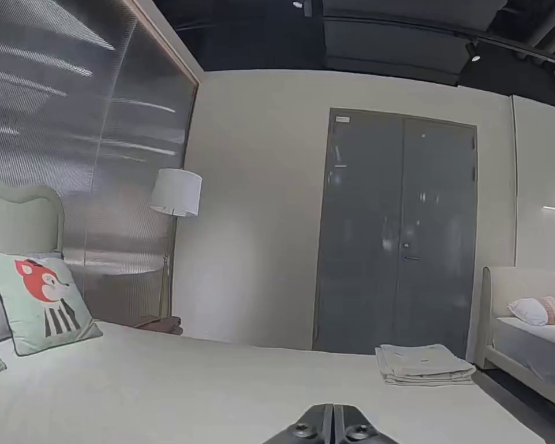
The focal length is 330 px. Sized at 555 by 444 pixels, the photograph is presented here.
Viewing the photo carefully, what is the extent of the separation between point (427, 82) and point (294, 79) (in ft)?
4.36

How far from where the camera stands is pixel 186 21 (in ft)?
11.43

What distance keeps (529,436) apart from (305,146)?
9.238 feet

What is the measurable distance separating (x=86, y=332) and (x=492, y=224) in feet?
10.32

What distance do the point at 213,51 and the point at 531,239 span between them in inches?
151.14

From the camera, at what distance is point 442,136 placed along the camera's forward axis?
9.166 ft

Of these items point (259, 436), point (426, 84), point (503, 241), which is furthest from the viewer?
point (426, 84)

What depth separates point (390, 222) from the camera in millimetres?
2774

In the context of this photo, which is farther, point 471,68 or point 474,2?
point 471,68

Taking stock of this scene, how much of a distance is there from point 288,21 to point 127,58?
6.247ft

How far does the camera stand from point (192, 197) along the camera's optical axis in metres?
2.39

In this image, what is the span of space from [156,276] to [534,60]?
14.966 feet

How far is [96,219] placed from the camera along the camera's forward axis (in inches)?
79.28

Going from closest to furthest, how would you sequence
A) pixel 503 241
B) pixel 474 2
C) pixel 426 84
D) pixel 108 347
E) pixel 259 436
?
pixel 259 436 → pixel 108 347 → pixel 474 2 → pixel 503 241 → pixel 426 84

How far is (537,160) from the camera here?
8.400ft

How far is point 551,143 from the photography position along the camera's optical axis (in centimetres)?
255.0

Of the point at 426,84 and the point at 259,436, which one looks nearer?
the point at 259,436

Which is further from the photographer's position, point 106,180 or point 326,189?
point 326,189

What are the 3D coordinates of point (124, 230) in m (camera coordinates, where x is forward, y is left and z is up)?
(2.340, 1.156, -0.032)

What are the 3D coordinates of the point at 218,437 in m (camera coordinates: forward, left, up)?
(0.552, 0.134, -0.415)

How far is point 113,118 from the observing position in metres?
2.10

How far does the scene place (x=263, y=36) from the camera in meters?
3.27

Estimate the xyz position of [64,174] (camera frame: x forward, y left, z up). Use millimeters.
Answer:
(1688, 1256, 311)
